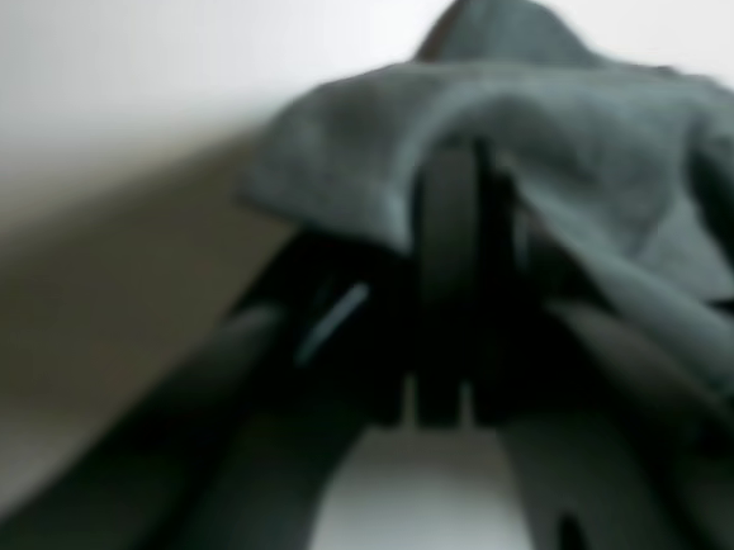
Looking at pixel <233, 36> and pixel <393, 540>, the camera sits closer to pixel <233, 36>.
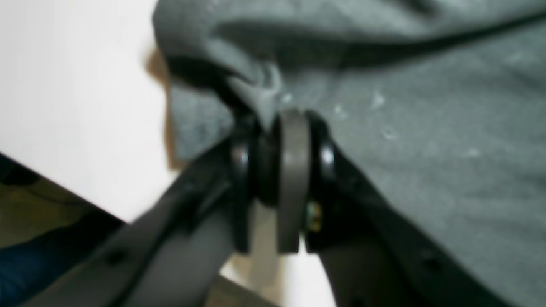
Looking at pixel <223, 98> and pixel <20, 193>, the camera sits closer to pixel <223, 98>.
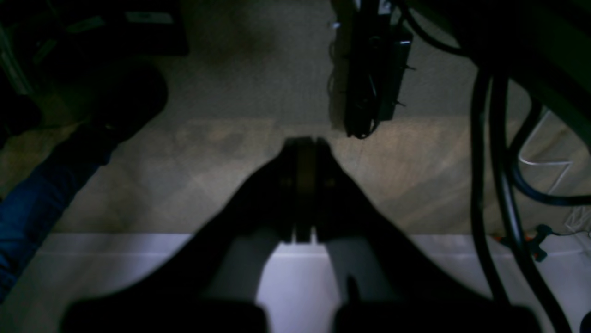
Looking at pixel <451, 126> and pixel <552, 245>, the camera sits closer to pixel <451, 126>.
